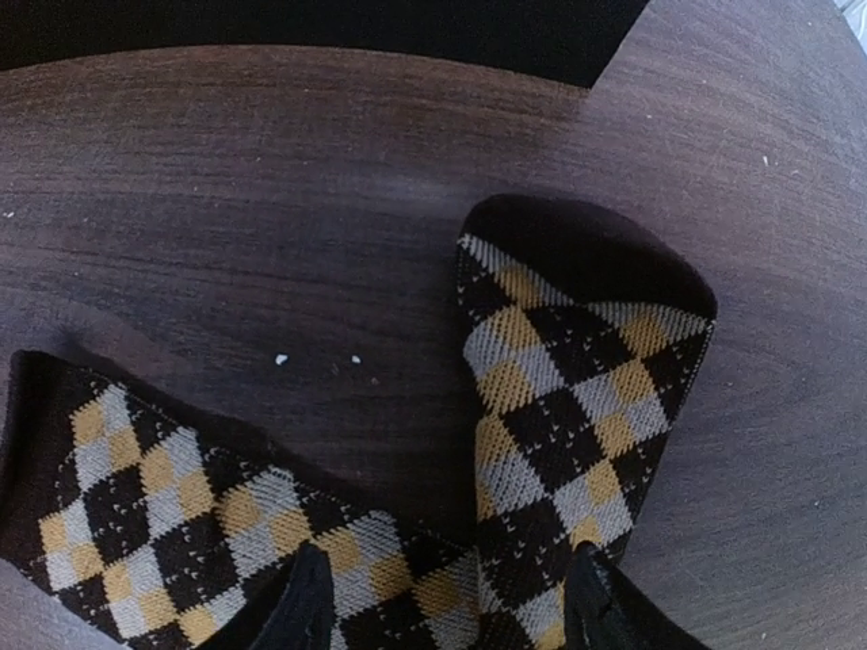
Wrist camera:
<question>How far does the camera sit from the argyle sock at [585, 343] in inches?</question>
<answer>I'd say 5 in.</answer>
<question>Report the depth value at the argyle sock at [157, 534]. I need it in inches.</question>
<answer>The camera is 4 in from the argyle sock at [157, 534].</answer>
